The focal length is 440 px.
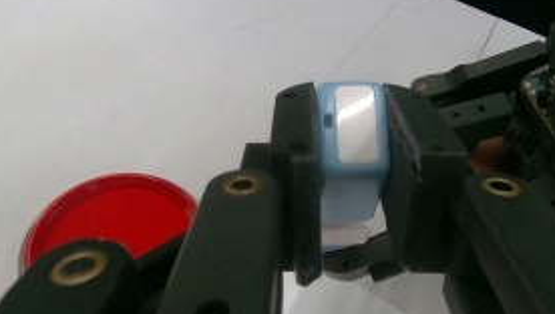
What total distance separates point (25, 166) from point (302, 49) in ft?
0.666

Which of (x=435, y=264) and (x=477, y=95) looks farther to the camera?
(x=477, y=95)

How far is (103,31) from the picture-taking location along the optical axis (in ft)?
1.046

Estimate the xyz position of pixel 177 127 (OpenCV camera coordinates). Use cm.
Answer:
(-5.9, -1.8, 27.1)

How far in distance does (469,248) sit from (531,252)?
0.73 inches

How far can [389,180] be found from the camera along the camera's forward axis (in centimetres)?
9.9

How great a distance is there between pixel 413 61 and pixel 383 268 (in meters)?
0.246

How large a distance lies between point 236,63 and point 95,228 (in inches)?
6.27

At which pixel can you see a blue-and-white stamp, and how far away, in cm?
[350, 149], 10.0 cm

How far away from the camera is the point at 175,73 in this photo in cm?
30.2

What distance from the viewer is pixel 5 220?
0.217 meters

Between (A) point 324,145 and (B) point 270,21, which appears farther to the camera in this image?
(B) point 270,21

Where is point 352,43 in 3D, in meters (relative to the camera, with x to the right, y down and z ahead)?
(0.063, -0.094, 0.358)

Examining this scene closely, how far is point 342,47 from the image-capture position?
352 millimetres

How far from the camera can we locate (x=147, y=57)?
0.308 meters

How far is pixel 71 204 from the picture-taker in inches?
8.29

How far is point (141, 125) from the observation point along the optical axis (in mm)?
267
